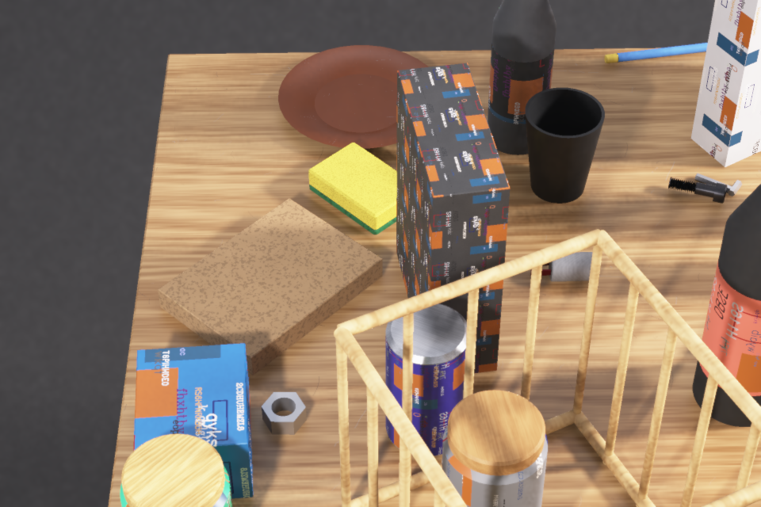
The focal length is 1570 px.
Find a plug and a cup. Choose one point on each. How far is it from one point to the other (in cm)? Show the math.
Plug: at (569, 268), depth ≈ 141.6 cm
Cup: at (561, 154), depth ≈ 145.3 cm
Difference in the image plane ≈ 10.5 cm
Depth difference = 145.3 - 141.6 = 3.7 cm
Distance = sqrt(difference in the image plane^2 + depth difference^2) = sqrt(10.5^2 + 3.7^2) = 11.1 cm
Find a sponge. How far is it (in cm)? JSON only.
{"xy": [357, 187], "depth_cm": 148.6}
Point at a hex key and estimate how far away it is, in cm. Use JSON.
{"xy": [713, 182], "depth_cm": 151.8}
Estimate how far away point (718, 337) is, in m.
1.259
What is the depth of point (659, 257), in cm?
145.4
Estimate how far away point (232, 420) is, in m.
1.227
